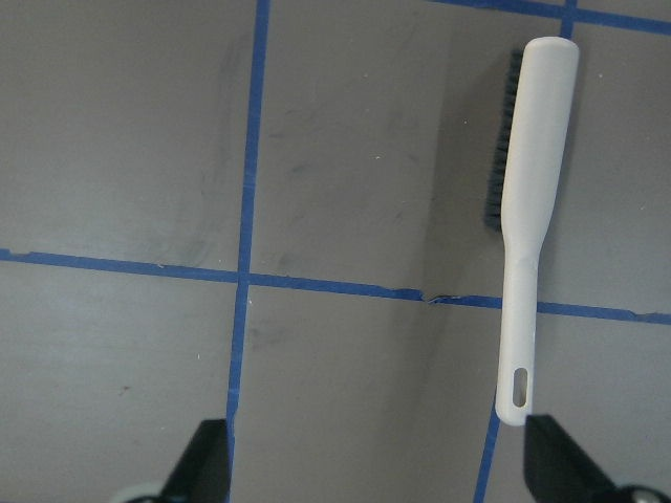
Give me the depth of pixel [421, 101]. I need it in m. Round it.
0.38 m
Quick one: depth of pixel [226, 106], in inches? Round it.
15 in
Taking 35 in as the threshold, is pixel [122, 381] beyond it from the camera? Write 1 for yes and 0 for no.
0
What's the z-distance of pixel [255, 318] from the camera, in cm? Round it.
41 cm
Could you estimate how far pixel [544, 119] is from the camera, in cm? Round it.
34 cm
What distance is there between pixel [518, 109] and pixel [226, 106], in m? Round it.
0.22 m
